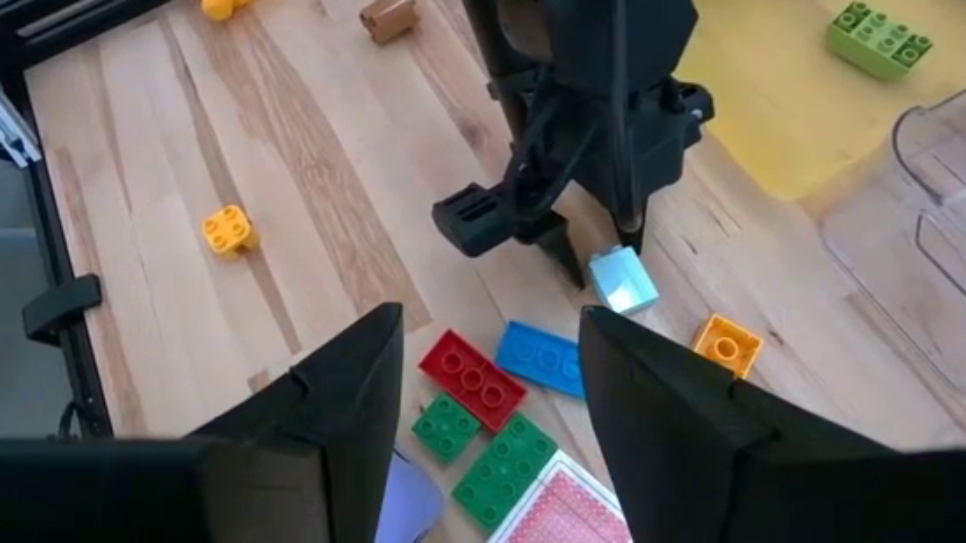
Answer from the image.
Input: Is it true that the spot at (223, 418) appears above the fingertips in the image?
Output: nope
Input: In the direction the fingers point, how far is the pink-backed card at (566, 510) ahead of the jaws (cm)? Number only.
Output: 15.2
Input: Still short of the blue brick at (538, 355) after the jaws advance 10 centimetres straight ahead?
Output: yep
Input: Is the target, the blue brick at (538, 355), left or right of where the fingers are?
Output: right
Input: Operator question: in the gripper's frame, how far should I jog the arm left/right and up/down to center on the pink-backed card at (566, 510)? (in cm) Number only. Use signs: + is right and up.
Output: (6.2, -21.0)
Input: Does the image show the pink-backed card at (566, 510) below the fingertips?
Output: yep
